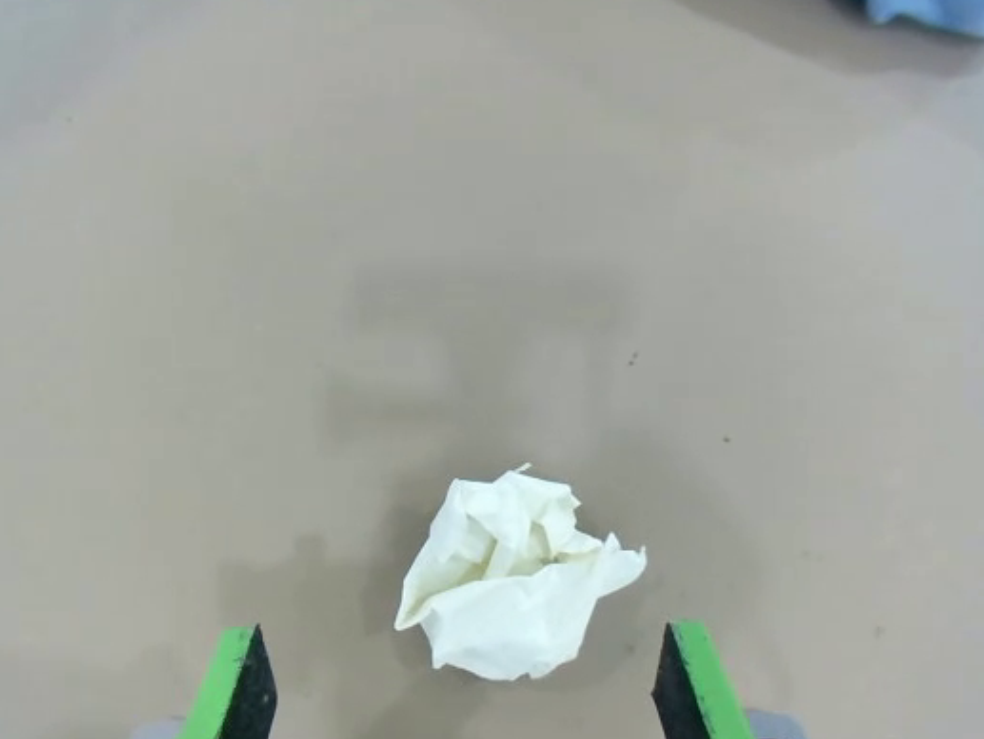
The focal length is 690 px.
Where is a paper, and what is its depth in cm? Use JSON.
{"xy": [507, 581], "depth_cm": 17.4}
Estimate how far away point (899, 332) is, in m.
0.20
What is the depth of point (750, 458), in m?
0.20
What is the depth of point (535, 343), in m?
0.20
